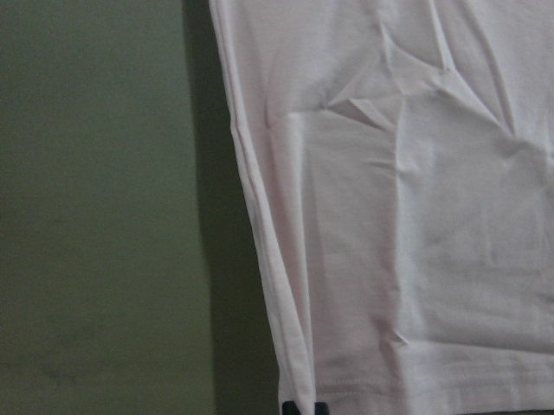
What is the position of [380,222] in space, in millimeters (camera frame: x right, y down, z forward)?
(50, 6, 196)

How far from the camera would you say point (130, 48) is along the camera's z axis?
0.176 m

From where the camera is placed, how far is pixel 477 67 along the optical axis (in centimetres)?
21.1

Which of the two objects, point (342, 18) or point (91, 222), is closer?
point (91, 222)

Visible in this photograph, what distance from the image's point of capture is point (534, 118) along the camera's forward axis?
0.217 metres

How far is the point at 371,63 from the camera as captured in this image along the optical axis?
7.76 inches

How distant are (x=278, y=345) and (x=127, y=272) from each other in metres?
0.072

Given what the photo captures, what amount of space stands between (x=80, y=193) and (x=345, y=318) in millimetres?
132

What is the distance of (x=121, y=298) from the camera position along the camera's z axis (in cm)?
17.2

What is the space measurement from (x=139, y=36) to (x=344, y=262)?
5.45 inches

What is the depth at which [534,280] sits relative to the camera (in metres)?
0.214

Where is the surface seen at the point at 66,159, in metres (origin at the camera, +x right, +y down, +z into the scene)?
(-0.089, -0.021, 0.170)

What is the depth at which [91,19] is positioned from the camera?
173 millimetres

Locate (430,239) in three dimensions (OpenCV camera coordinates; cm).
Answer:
(7.7, 1.5, 20.2)

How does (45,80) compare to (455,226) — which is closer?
(45,80)

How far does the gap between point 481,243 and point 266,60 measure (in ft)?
0.467

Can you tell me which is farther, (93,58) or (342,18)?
(342,18)

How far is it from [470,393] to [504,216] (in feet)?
0.306

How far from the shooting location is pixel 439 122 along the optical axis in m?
0.204

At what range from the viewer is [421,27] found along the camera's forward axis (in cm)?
20.4

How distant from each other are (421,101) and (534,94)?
69 mm
